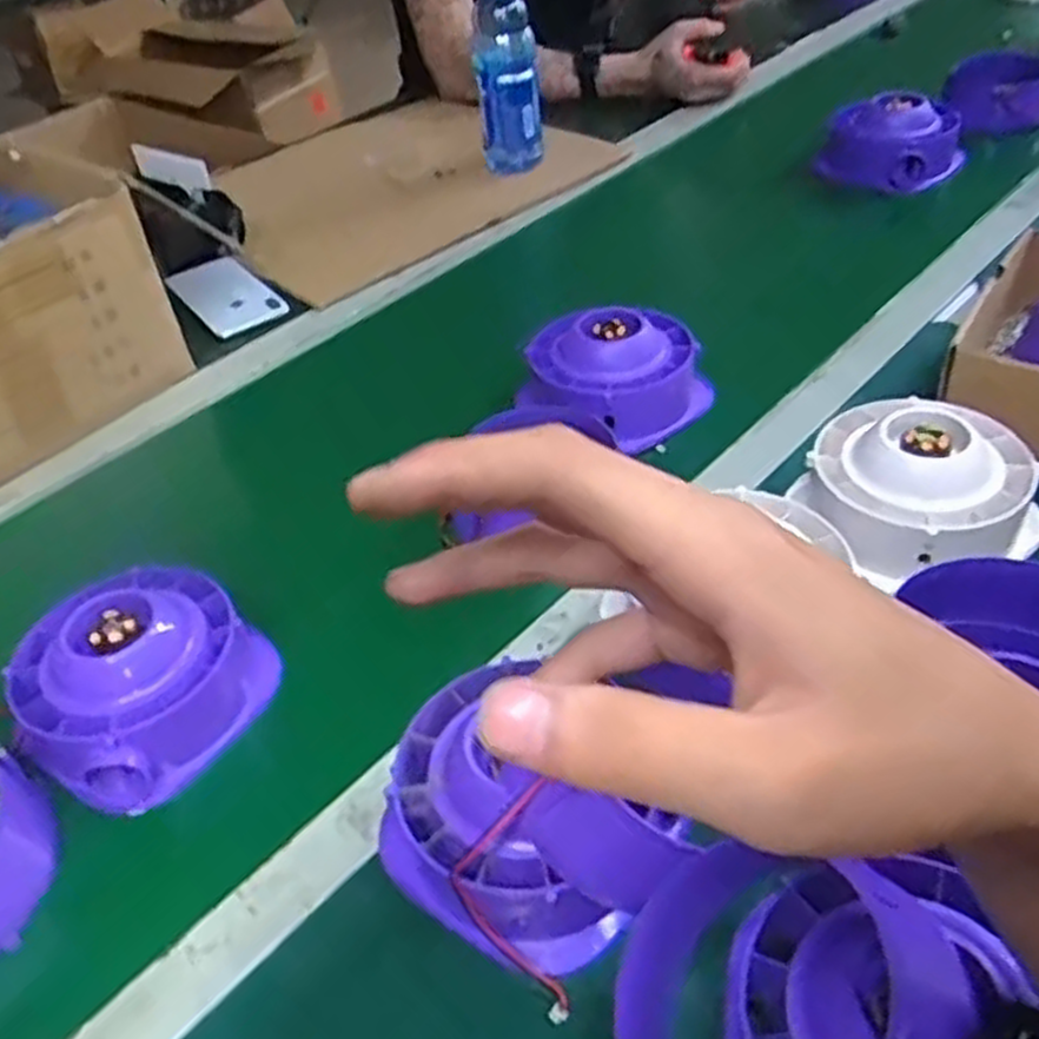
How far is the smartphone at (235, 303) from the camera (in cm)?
93.5
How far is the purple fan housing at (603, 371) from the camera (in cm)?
73.7
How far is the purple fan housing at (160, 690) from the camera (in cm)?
55.8
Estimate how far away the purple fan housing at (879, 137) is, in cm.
101.8
